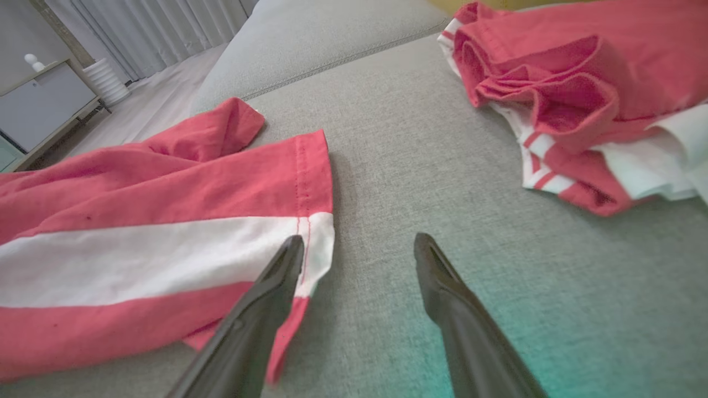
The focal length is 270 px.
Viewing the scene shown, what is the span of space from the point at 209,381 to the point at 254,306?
21 millimetres

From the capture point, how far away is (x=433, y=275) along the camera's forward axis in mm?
83

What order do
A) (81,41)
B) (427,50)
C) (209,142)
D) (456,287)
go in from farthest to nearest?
(81,41) → (427,50) → (209,142) → (456,287)

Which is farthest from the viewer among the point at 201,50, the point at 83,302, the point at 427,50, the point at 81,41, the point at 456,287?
the point at 201,50

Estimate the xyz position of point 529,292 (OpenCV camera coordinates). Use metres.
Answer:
(0.066, 0.027, 0.101)

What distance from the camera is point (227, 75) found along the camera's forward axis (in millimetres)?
523

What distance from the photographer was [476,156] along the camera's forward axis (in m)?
0.15

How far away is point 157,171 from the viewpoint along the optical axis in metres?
0.15

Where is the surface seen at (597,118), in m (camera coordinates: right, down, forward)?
(0.087, -0.037, 0.094)

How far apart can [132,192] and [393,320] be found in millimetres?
138

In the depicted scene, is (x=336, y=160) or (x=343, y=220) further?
(x=336, y=160)

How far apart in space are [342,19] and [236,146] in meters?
0.47

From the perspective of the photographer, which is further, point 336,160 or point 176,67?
point 176,67

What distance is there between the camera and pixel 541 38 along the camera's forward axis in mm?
141

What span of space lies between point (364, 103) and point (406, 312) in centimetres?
17.2

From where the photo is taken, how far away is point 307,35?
0.52 meters

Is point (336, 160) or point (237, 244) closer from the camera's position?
point (237, 244)

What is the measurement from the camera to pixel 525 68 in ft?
0.41

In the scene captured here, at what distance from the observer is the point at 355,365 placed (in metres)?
0.10

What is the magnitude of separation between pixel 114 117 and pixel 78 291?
294.0 centimetres

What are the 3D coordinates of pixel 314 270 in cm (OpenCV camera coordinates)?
(-1.7, 2.2, 11.8)

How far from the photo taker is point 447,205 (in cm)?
13.3

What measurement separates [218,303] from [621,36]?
9.01 inches
